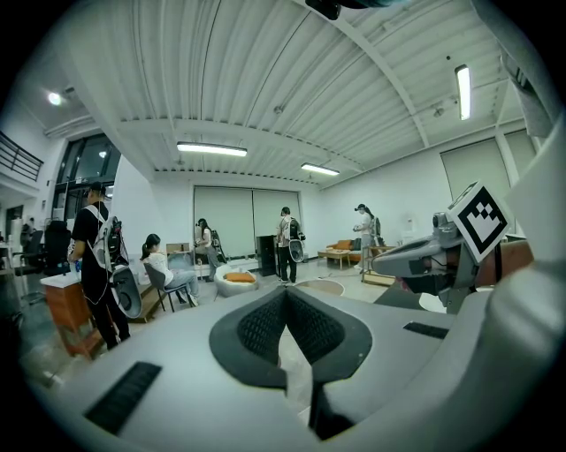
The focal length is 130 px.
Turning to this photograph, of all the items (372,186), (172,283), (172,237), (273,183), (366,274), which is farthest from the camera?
(273,183)

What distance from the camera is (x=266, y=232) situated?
427.2 centimetres

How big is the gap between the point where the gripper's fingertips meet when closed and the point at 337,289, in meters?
1.65

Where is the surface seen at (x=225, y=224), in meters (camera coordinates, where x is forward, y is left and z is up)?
(3.680, 1.724, -0.084)

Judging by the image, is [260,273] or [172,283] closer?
[172,283]

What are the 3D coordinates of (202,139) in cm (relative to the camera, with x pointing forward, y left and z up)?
(201.9, 153.1, 152.4)

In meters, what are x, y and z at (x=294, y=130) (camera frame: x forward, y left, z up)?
(2.131, -0.185, 1.656)

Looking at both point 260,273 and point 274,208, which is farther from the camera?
point 274,208

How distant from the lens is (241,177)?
12.529 ft

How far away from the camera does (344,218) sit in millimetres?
4381

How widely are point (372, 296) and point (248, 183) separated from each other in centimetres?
406.6

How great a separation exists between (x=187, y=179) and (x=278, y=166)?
2555 millimetres

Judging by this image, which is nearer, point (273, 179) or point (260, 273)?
point (260, 273)

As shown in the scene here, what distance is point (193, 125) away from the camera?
1538 mm

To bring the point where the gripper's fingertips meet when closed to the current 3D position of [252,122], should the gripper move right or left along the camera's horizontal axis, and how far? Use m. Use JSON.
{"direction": "left", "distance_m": 0.530}

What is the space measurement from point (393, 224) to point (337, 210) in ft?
6.46

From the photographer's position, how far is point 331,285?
1540 millimetres

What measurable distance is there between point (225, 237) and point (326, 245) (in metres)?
3.67

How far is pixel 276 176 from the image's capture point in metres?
4.18

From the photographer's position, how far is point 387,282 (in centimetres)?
191.0

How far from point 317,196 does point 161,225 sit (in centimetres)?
521.0

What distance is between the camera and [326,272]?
3.23 meters

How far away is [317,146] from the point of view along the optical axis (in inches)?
105.90

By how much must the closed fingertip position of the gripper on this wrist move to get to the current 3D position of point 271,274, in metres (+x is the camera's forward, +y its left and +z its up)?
(3.375, 0.354, -1.375)

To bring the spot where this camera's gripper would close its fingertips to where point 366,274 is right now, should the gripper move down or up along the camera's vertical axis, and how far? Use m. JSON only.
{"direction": "down", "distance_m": 1.031}

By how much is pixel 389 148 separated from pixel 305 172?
2.47 m

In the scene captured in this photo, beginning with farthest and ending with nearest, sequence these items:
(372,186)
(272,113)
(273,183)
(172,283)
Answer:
1. (273,183)
2. (372,186)
3. (272,113)
4. (172,283)
